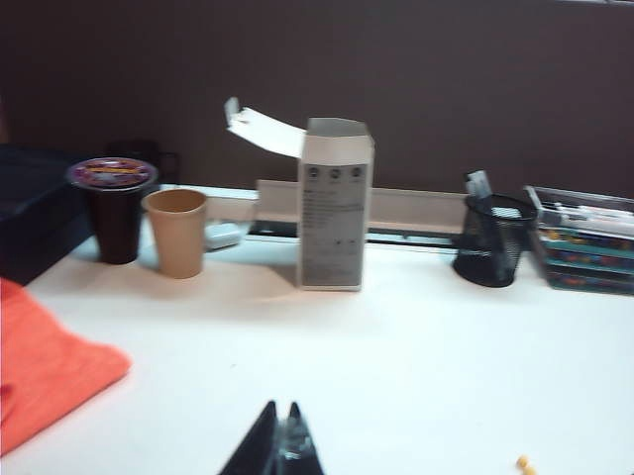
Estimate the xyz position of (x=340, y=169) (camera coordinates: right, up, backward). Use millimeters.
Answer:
(16, 74, -481)

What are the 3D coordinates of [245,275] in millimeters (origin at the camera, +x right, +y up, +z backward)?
(-103, -48, -577)

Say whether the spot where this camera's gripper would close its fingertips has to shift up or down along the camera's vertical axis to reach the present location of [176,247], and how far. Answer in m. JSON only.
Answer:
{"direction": "up", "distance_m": 0.027}

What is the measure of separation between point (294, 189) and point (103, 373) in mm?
435

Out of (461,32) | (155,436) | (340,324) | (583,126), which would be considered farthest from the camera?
(583,126)

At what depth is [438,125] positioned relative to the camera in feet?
2.360

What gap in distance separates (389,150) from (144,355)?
0.488 m

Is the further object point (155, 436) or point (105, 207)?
point (105, 207)

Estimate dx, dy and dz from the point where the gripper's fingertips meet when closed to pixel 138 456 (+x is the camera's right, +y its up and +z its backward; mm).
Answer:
(-131, -126, -244)

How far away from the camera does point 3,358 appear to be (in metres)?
0.406

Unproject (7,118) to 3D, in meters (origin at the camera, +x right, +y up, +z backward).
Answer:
(-0.524, 0.199, -0.742)

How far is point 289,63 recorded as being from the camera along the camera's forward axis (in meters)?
0.687

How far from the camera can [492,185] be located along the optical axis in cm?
76.4

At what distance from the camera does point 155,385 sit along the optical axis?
0.403 m

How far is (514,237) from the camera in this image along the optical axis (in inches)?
22.52

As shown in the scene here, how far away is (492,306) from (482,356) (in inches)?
4.04

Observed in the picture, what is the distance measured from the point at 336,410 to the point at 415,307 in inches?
7.48

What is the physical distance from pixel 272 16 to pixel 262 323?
449mm

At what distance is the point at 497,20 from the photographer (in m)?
0.649

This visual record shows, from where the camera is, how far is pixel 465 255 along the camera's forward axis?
0.615 meters

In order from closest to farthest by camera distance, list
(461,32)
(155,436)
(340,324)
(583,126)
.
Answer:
1. (155,436)
2. (340,324)
3. (461,32)
4. (583,126)

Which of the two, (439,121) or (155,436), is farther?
(439,121)

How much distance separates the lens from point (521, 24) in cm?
65.1

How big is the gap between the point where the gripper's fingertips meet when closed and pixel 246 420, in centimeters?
30.7

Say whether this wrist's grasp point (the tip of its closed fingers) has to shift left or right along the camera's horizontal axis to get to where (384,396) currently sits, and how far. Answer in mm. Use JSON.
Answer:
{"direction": "right", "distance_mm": 63}

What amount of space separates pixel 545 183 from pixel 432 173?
0.190 metres

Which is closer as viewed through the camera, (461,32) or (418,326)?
(418,326)
